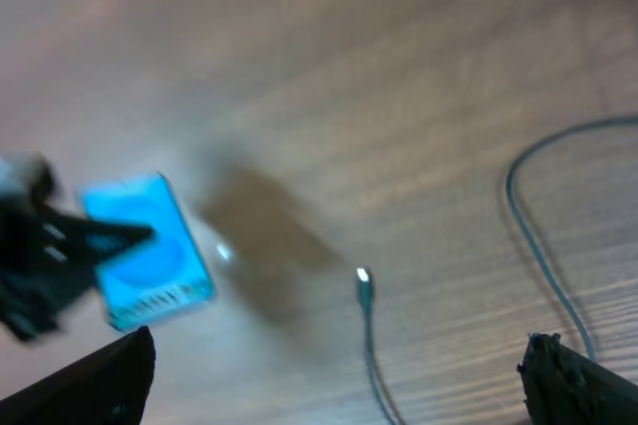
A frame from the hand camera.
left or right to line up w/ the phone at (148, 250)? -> Left.
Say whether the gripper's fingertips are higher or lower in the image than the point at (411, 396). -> Higher.
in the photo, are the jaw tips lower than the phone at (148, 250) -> Yes.
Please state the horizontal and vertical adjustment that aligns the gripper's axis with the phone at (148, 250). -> 14.7 cm to the left, 7.7 cm down.
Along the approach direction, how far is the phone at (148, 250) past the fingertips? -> Roughly 17.9 cm.
